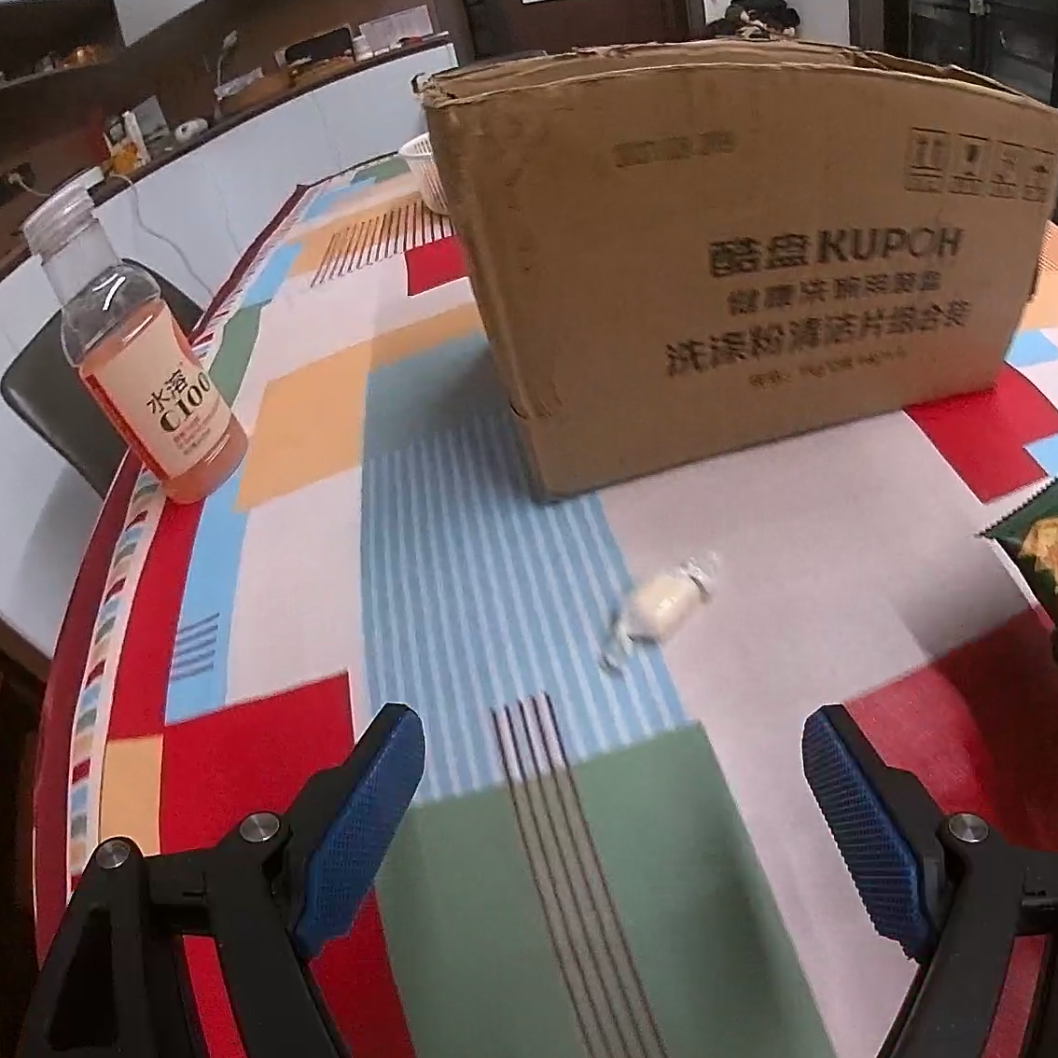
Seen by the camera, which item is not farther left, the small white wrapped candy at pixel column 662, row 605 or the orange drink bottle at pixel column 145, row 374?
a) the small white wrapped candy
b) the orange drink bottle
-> a
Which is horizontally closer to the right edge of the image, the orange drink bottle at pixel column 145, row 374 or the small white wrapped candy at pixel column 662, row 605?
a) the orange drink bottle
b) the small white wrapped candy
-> b
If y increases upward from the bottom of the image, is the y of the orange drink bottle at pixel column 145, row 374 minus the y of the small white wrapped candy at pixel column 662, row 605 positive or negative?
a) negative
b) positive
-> b
